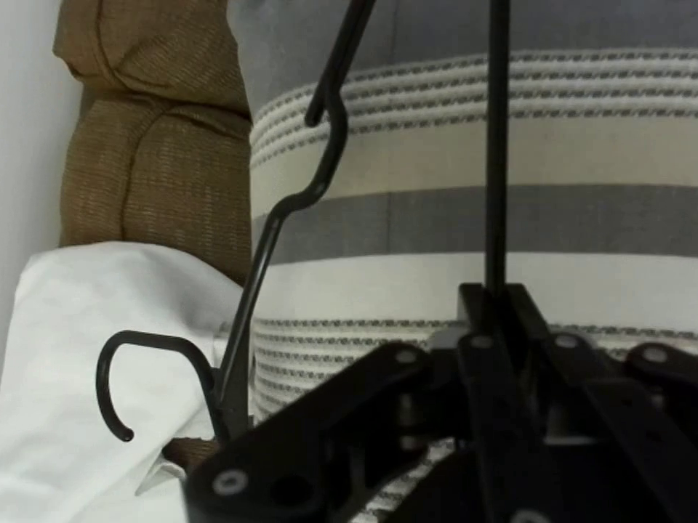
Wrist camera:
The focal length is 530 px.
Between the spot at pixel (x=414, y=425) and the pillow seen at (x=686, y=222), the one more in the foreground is the spot at pixel (x=414, y=425).
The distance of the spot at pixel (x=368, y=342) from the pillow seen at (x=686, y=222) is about 109 mm.
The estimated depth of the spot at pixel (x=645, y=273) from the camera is 160 mm.
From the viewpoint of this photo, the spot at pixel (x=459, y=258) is 172 mm away.
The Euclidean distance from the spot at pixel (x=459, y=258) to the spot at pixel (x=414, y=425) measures 67 mm.
